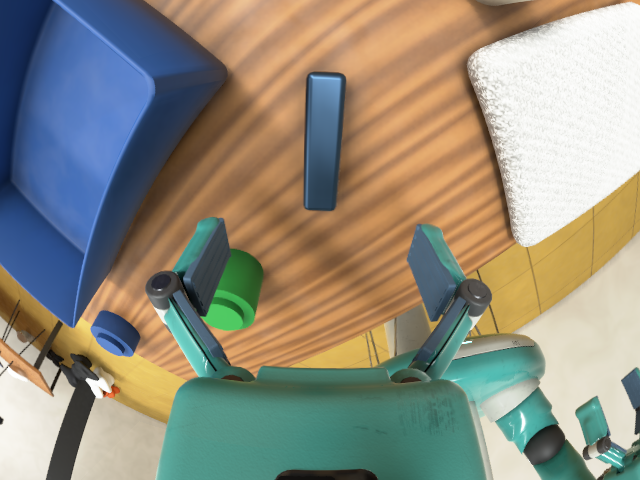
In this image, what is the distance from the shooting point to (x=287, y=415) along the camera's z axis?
0.149 feet

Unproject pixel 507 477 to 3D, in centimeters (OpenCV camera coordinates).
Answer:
(138.0, 174.8, 105.6)

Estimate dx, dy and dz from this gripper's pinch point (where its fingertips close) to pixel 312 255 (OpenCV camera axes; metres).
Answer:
(-0.007, 0.016, 0.123)

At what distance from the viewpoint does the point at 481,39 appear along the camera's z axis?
135 millimetres

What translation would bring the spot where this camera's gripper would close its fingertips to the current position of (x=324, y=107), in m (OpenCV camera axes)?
(0.003, -0.084, 0.020)

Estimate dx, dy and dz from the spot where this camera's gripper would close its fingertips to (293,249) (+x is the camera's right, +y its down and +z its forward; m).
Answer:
(-0.025, 0.010, 0.119)

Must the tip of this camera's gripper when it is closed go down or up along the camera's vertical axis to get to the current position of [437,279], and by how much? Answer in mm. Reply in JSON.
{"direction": "down", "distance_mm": 17}

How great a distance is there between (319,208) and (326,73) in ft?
0.323

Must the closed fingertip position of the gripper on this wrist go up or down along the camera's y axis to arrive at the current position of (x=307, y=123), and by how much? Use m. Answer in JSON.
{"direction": "up", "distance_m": 0.076}

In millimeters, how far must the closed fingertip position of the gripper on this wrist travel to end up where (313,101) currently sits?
89

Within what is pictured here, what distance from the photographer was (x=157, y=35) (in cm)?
9.7

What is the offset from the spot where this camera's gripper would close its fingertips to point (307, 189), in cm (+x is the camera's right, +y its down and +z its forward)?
(-0.9, -3.6, 5.7)

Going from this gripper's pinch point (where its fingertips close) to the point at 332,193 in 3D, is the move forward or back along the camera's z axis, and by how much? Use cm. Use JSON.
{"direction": "forward", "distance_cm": 5.9}

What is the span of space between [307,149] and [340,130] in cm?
2.6

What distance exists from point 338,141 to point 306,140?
0.022 metres

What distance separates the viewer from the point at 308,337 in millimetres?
348

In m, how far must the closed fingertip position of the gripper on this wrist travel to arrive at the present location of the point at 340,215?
0.099

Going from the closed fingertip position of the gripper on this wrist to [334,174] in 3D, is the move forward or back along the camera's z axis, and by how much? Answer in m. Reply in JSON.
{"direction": "forward", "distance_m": 0.049}

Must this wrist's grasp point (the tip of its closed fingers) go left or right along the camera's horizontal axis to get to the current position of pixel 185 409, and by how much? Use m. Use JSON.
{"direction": "left", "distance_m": 0.028}

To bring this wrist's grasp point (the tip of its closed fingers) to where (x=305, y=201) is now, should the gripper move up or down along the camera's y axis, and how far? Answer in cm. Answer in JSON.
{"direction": "up", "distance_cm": 2.8}
